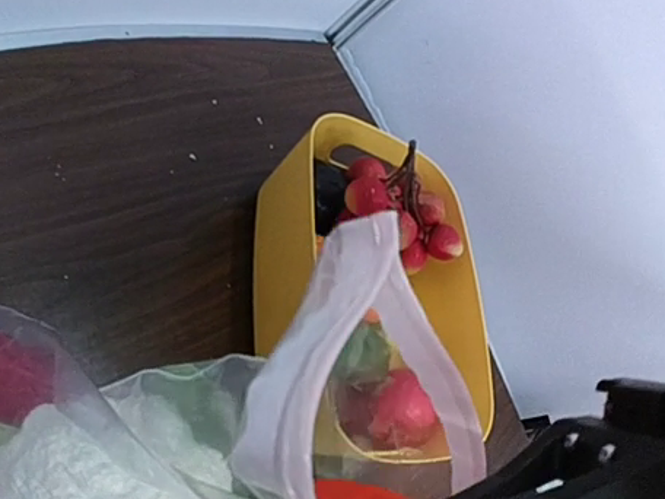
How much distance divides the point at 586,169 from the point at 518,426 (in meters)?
0.38

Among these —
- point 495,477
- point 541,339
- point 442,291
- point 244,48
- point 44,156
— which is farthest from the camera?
point 541,339

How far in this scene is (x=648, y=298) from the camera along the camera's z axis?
567 mm

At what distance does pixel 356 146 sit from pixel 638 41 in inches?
15.27

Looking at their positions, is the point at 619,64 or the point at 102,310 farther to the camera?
the point at 619,64

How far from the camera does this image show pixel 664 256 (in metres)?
0.54

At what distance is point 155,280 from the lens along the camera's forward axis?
15.53 inches

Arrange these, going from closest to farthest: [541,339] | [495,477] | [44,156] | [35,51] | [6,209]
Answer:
[495,477] < [6,209] < [44,156] < [35,51] < [541,339]

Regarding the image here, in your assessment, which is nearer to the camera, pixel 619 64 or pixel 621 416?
pixel 621 416

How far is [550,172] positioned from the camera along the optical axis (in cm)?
61.6

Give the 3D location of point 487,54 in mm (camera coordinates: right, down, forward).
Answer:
(215, -274, 627)

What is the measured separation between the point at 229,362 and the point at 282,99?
1.133 ft

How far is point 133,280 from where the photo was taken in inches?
15.01

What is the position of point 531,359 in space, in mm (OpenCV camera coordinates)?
(307, 164, 698)

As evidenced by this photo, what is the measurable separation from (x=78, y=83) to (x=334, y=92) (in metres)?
0.36

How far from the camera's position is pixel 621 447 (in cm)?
13.3

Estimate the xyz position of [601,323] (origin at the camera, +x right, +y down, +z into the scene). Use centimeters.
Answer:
(38.0, 9.6, 61.6)

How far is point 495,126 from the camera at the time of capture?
65.0cm

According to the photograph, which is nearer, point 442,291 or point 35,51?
point 35,51

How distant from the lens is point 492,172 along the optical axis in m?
0.67

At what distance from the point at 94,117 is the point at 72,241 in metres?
0.13

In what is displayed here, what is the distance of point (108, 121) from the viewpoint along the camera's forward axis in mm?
423

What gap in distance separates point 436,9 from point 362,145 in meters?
0.32
